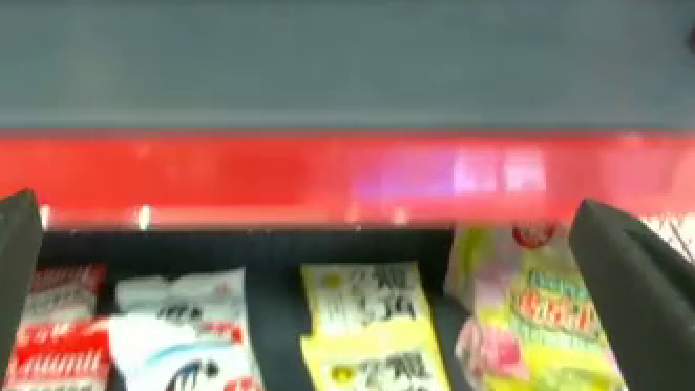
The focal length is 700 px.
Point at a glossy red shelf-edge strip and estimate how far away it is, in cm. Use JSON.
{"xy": [118, 177], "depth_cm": 25.8}
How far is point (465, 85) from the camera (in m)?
0.273
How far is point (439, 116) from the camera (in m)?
0.258
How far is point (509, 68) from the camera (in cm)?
28.3
